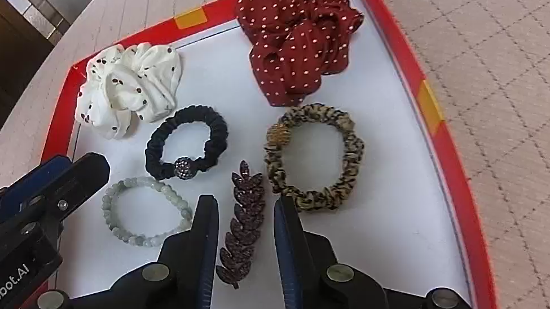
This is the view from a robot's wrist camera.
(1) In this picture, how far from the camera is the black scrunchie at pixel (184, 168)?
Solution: Roughly 199 millimeters from the viewpoint.
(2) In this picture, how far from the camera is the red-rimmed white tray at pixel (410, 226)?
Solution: Roughly 146 millimeters from the viewpoint.
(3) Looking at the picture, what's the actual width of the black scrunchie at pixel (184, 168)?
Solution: About 59 millimeters.
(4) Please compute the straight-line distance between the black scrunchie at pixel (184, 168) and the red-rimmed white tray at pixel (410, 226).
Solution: It's about 128 millimeters.
